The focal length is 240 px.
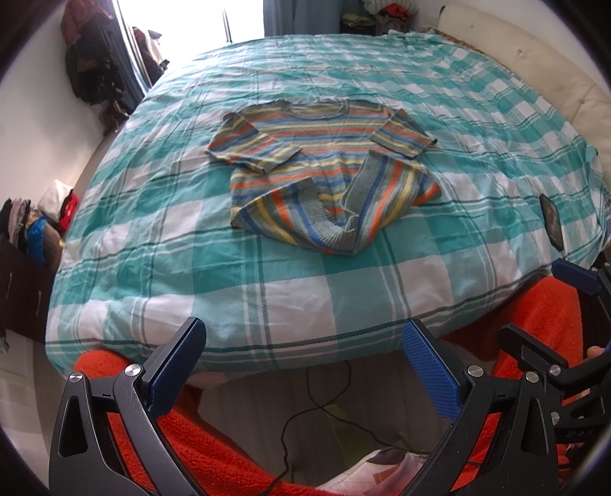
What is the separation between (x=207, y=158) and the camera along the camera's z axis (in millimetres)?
431

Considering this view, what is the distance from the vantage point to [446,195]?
0.362 meters

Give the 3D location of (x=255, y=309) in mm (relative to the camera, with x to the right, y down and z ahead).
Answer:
(-57, 66, 274)

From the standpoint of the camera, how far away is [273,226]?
0.321 meters

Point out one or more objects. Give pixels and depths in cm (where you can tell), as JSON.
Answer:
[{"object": "orange blanket", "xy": [535, 324]}, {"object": "pale headboard", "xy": [535, 65]}, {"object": "small striped sweater", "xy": [321, 168], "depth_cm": 38.9}, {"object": "dark phone", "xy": [552, 221]}, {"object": "teal checked bedspread", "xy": [306, 290], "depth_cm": 28.3}]

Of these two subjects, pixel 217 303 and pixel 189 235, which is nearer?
pixel 217 303

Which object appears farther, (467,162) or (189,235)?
(467,162)

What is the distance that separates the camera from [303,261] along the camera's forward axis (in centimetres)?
30.2

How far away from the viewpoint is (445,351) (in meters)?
0.079

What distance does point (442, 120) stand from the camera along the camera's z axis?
0.524 m

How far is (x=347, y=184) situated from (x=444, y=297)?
0.228 m

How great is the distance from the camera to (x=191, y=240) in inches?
12.99

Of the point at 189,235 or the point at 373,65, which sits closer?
the point at 189,235

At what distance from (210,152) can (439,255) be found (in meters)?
0.456

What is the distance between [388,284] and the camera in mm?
290

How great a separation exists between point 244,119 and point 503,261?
0.599 meters

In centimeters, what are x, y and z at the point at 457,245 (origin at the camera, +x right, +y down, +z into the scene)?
(23.9, -1.3, 31.1)

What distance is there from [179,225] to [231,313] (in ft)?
0.604
